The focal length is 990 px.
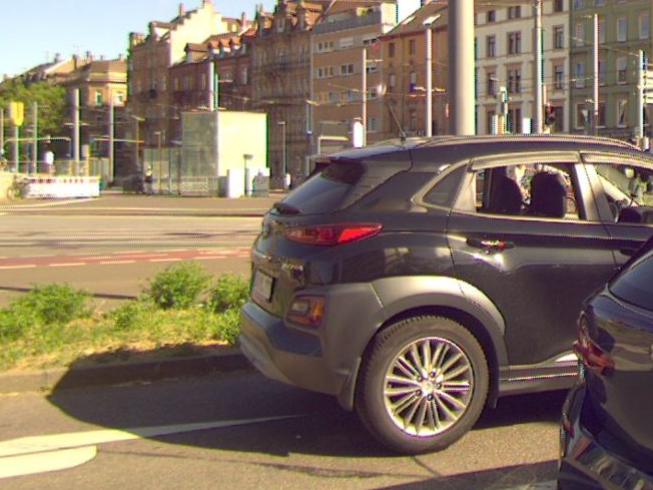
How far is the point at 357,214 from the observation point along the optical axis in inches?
204

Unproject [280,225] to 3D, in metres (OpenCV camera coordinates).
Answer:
(-0.22, -0.10, 5.34)

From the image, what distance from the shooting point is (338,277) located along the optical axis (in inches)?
191

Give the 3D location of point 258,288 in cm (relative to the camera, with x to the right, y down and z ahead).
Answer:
(-34, 21, 553)

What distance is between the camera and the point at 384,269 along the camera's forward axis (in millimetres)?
4967

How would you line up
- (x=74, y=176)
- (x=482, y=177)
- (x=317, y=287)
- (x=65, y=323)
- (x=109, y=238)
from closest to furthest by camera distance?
(x=317, y=287), (x=482, y=177), (x=65, y=323), (x=109, y=238), (x=74, y=176)

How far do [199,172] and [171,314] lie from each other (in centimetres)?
5270

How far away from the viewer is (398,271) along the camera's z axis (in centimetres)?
490

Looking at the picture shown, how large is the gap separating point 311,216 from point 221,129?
52481 millimetres

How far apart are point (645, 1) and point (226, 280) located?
234ft

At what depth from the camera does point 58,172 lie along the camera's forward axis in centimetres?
5662

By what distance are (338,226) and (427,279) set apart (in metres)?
0.51

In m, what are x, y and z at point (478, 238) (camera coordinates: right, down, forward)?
(0.76, -0.02, 5.05)

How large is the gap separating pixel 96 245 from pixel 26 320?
10099 mm

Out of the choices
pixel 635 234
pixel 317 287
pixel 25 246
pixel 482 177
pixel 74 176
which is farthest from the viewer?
pixel 74 176

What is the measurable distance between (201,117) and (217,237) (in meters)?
33.7

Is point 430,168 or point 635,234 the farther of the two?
point 430,168

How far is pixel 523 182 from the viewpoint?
611 cm

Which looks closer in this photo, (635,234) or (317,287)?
(635,234)

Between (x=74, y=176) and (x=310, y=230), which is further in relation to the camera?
(x=74, y=176)

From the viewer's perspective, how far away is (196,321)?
27.2ft

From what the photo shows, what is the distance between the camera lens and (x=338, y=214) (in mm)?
5144

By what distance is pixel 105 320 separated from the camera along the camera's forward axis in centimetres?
891
